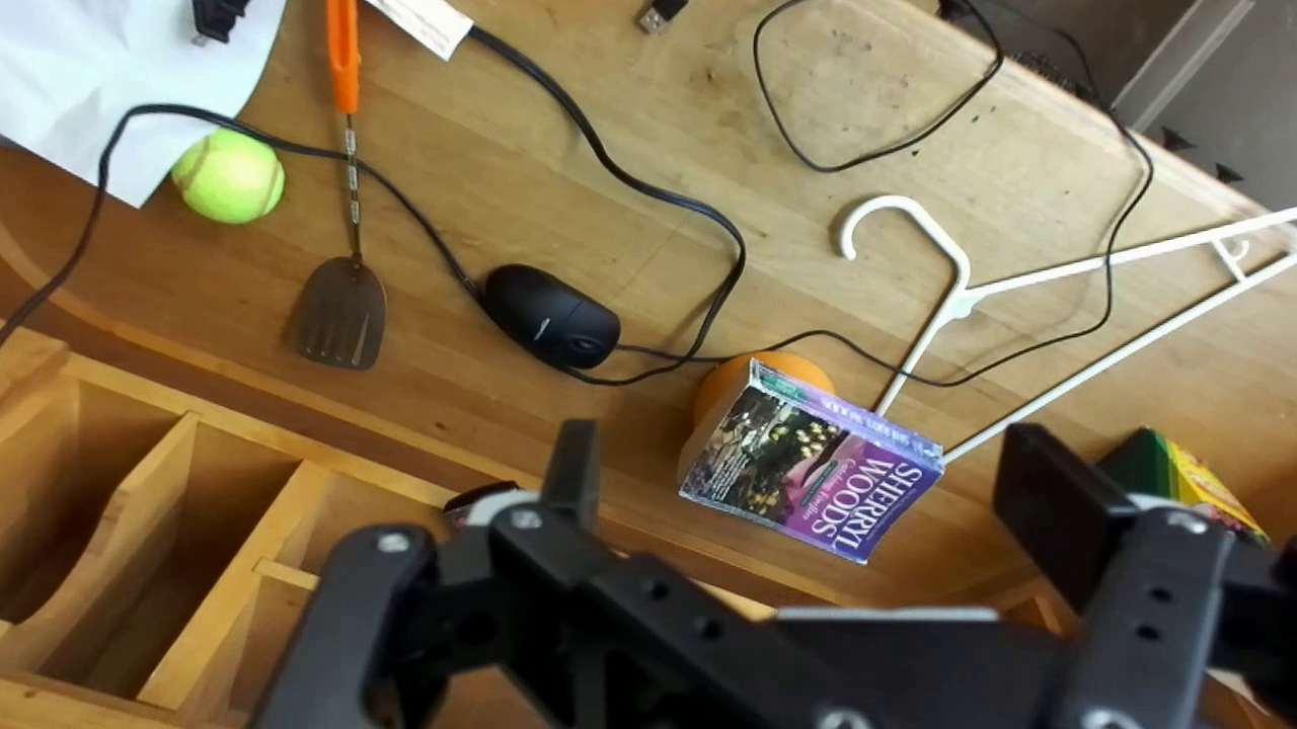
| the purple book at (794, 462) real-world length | 0.17 meters. |
